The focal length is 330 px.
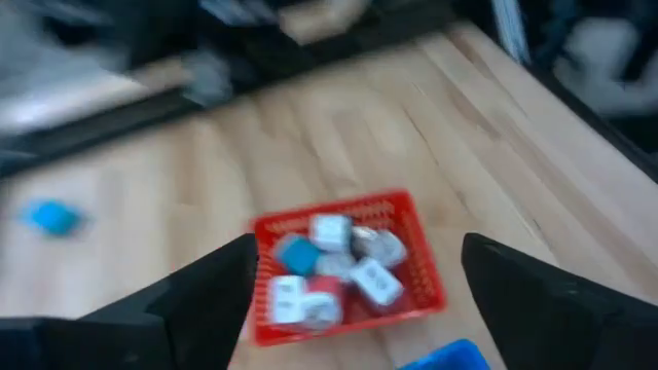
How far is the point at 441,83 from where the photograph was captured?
444 millimetres

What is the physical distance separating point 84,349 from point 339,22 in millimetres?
548

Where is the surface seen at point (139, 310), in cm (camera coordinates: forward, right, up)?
(5.9, -3.4, -2.2)

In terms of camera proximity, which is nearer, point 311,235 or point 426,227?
point 311,235

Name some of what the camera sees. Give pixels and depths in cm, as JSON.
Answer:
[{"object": "small white cube-like adapters", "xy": [379, 284], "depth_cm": 26.5}]

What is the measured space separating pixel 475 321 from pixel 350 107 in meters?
0.289

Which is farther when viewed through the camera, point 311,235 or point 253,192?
point 253,192

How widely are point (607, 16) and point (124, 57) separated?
1.477 meters

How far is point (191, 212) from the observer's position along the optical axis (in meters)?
0.382

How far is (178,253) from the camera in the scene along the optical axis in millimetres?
356

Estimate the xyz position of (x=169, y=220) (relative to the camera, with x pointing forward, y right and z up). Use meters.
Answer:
(0.380, -0.186, -0.037)

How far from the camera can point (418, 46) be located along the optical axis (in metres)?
0.489

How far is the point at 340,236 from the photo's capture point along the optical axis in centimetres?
27.4

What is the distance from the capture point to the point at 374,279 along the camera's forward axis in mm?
267

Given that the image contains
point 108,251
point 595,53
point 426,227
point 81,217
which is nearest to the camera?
point 426,227

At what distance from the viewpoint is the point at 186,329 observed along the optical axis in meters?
0.063

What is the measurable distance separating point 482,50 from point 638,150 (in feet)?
0.738

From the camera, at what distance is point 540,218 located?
1.079 ft
